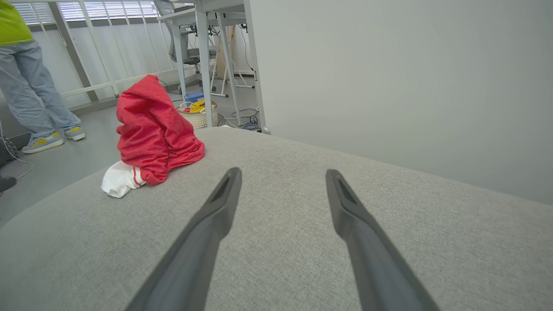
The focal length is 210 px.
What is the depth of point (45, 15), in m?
2.173
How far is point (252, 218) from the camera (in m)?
0.256
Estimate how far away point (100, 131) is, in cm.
203.8
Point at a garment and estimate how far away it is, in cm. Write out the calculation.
Location: (151, 130)
Edge pixels: (116, 107), (162, 182)
Size in the image = √((162 − 116)² + (182 − 107)²) = 88 px
True size ≈ 15.0 cm
Depth = focal length × true size ÷ size in the image = 210 × 15.0 ÷ 88 = 35.8 cm
